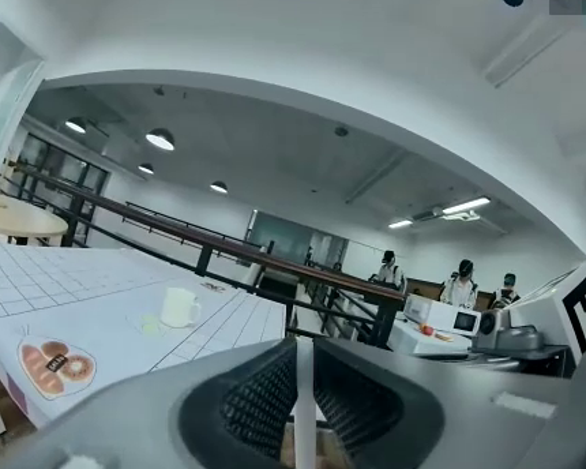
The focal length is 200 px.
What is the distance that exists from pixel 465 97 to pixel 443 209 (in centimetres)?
298.7

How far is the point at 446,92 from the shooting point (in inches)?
52.48

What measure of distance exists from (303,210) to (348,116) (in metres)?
3.79

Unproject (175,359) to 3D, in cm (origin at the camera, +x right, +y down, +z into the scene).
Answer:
(-25.2, 26.2, 36.3)

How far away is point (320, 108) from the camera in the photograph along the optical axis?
1.38 metres

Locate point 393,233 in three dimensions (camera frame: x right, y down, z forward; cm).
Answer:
(266.3, -3.0, 512.9)

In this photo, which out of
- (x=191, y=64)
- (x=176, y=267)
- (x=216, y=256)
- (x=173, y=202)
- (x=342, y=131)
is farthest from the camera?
(x=216, y=256)

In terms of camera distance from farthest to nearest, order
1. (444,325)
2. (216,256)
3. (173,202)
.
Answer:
1. (216,256)
2. (173,202)
3. (444,325)

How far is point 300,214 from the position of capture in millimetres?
5134

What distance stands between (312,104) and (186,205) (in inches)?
187.94

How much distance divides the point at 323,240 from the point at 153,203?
4729 mm

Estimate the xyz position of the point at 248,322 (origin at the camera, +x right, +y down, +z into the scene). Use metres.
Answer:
(-0.163, 0.320, 0.706)

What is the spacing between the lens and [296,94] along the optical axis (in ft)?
4.30

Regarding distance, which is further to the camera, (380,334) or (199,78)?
(199,78)

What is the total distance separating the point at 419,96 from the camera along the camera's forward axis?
4.302 feet

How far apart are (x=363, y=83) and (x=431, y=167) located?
2.94 m

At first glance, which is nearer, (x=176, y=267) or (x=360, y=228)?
(x=176, y=267)

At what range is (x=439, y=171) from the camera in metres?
3.34

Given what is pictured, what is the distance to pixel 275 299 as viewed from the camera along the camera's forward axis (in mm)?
1228

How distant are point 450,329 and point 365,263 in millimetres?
3637

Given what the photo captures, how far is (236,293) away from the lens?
40.31 inches

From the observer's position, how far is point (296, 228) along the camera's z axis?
17.177 ft

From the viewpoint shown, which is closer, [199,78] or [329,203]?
[199,78]
